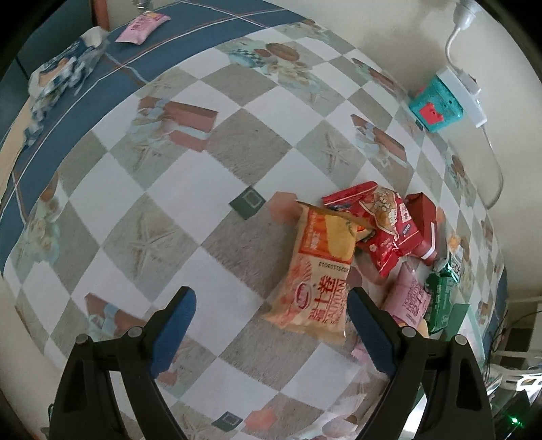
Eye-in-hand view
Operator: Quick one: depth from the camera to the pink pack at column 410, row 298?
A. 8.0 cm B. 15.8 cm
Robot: B
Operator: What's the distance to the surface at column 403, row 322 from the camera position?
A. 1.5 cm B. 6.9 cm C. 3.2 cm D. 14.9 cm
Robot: D
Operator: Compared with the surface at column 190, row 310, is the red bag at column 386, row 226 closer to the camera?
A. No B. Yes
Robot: A
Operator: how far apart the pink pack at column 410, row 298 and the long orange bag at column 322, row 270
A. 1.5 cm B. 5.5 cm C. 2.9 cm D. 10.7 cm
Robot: D
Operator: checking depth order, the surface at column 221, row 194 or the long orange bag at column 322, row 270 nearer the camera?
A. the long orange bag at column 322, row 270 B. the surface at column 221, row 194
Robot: A
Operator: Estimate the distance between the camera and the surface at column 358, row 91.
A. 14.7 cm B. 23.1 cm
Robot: B
